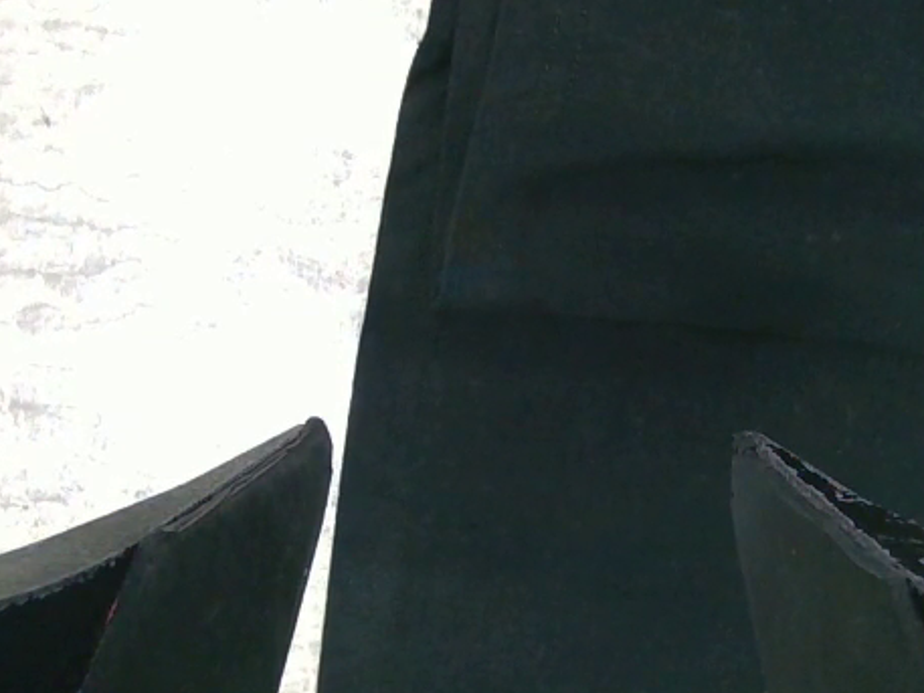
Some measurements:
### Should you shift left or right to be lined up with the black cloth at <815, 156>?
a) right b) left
a

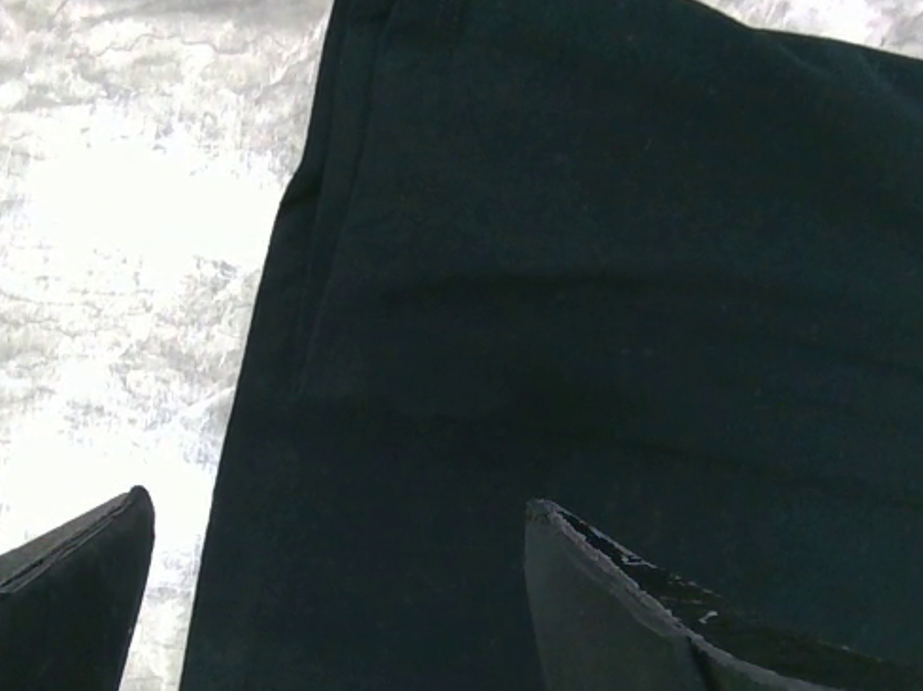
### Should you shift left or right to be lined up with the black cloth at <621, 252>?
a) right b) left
a

